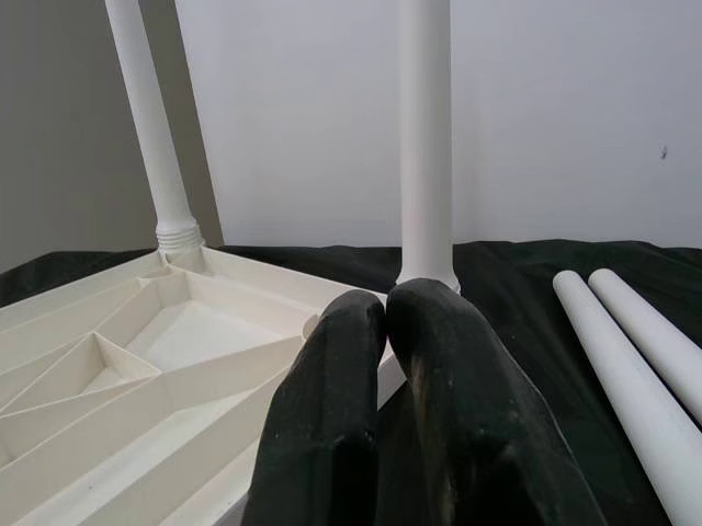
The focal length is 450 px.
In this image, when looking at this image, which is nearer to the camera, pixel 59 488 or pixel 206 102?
pixel 59 488

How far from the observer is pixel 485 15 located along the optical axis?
0.41 m

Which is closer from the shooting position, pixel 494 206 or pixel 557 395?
pixel 557 395

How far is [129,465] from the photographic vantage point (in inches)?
9.18

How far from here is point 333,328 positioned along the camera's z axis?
76 millimetres

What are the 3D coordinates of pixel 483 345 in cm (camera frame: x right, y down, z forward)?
(2.1, 1.4, 6.9)

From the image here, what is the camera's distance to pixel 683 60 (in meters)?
0.37

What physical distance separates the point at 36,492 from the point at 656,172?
50.9 centimetres

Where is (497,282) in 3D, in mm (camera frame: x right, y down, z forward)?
(137, 25, 406)

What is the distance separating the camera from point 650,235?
41.6 centimetres

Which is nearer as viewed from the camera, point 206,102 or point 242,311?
point 242,311

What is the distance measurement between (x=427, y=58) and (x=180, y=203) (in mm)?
320

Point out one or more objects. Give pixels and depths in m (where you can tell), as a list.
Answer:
- upturned tabletop [163, 362]
- black cloth [516, 284]: 0.397 m
- pale wall [570, 110]: 0.412 m

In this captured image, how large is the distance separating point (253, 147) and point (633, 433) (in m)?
0.46

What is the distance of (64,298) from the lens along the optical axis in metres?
0.36

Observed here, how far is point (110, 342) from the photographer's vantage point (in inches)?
12.56

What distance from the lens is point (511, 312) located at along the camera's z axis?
349mm

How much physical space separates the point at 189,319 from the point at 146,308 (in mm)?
38
